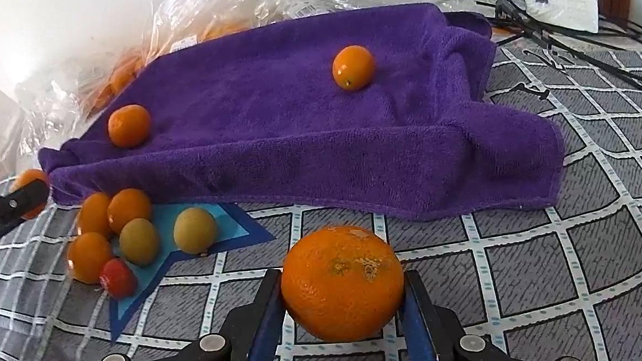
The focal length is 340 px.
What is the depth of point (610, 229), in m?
0.12
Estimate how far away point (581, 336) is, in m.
0.10
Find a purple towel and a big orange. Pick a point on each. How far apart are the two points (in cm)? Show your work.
Purple towel: pixel (251, 115), depth ≈ 25.7 cm
Big orange: pixel (342, 276), depth ≈ 10.1 cm
Offset across the image ≈ 11.3 cm
Depth offset = 25.7 - 10.1 = 15.6 cm
Total distance = √(offset across the image² + depth offset²) = √(11.3² + 15.6²) = 19.3 cm
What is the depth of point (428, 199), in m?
0.15
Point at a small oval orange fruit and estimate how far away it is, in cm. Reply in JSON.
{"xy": [129, 125], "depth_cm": 25.3}
